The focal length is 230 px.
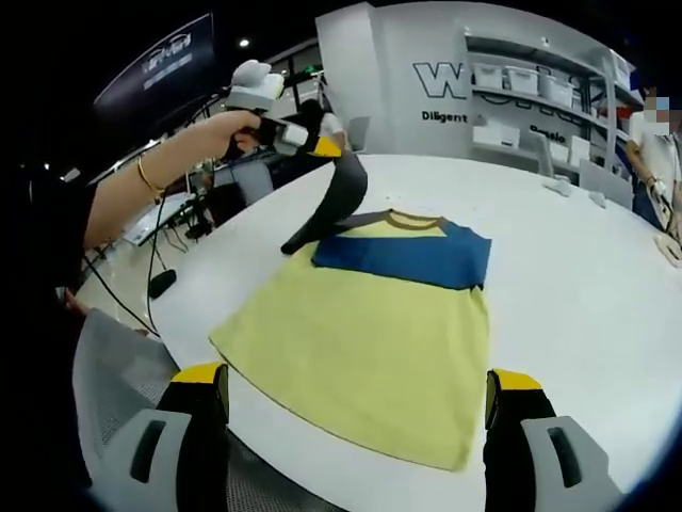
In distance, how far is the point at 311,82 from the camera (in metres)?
2.64

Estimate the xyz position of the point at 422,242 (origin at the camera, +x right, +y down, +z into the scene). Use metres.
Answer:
(0.125, -0.044, 0.391)

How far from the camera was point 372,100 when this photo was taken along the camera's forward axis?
78.68 inches

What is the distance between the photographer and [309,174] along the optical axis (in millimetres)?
934

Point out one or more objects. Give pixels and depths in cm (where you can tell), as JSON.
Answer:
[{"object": "white table", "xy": [575, 309]}, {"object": "blue chest band", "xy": [410, 259]}, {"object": "yellow T-shirt", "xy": [373, 341], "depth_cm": 25.5}]

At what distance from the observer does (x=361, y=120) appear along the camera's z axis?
1909mm

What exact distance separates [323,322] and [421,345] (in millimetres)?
128

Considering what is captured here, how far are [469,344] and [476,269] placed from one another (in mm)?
125

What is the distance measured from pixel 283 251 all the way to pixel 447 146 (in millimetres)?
2528

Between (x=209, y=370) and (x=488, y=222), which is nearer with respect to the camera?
(x=209, y=370)

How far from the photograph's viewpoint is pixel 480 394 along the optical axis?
0.585ft

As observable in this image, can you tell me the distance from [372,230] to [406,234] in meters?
0.07

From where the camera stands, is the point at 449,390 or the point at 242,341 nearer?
the point at 449,390

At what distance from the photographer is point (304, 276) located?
0.37 metres

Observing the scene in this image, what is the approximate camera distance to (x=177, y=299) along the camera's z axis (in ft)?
1.23

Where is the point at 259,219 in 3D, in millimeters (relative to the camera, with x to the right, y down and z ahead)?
(-277, -141, 614)

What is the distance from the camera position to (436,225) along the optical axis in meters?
0.43

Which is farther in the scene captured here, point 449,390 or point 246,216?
point 246,216
